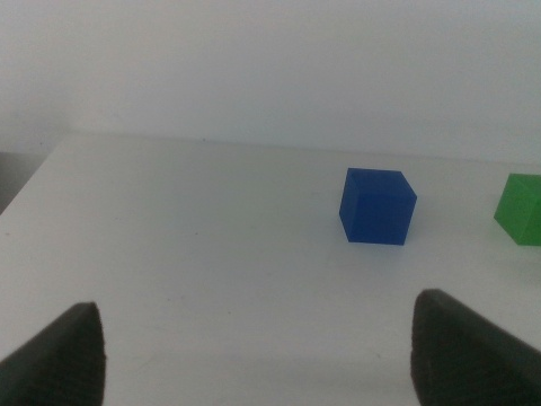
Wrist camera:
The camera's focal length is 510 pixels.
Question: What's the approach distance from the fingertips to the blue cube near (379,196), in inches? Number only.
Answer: 12.1

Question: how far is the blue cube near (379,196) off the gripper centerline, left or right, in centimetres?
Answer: right 11.1

